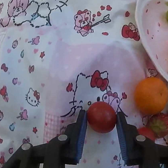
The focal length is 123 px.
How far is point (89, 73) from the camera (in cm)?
12.8
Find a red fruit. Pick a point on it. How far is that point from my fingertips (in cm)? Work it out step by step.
Where the fingertips would meet: at (100, 115), depth ~ 13.1 cm
Red fruit: at (101, 117), depth ~ 11.1 cm
Ahead = object depth - fingertip depth = 11.1 - 13.1 = -2.0 cm
Right of the fingertips ~ 0.1 cm
Down from the fingertips ~ -0.3 cm
Total distance = sqrt(ahead**2 + right**2 + down**2) = sqrt((-2.0)**2 + 0.1**2 + (-0.3)**2) = 2.0 cm
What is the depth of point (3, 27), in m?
0.11
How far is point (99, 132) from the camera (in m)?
0.12
